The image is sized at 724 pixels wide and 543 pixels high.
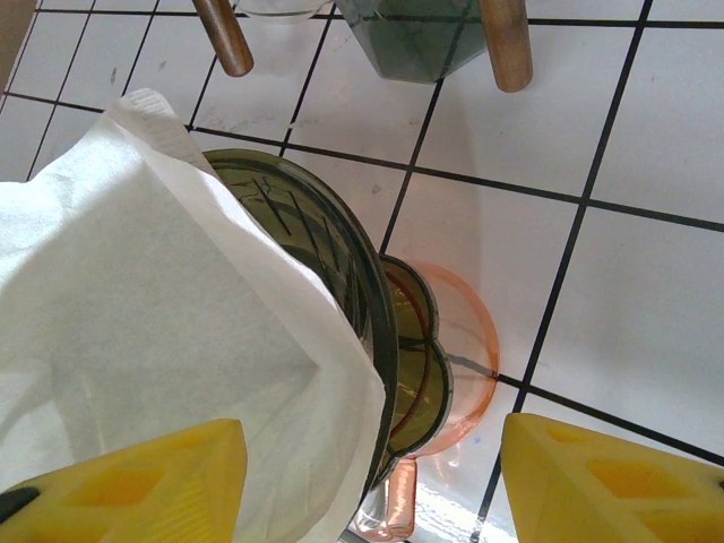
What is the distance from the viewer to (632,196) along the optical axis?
0.22 metres

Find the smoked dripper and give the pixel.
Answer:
(322, 232)

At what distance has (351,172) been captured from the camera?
29.1 centimetres

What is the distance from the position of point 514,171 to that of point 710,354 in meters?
0.13

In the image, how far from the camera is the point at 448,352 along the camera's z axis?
244mm

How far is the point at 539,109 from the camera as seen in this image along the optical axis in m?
0.25

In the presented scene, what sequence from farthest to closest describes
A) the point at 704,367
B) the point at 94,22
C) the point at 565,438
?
the point at 94,22 > the point at 704,367 > the point at 565,438

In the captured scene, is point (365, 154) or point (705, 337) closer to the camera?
point (705, 337)

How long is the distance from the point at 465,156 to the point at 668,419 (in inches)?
6.56

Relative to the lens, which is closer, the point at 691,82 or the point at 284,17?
the point at 691,82

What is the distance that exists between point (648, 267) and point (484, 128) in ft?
0.38

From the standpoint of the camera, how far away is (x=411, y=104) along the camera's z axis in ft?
0.92

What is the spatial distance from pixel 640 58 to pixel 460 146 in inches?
3.93

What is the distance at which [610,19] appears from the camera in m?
0.24

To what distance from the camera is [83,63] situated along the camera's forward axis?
442 millimetres

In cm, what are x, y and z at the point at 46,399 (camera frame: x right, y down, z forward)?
(-8.8, 3.5, 12.4)

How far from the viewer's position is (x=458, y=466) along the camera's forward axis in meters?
0.23

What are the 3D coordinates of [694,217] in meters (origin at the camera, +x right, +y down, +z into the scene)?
(0.157, -0.028, 0.208)
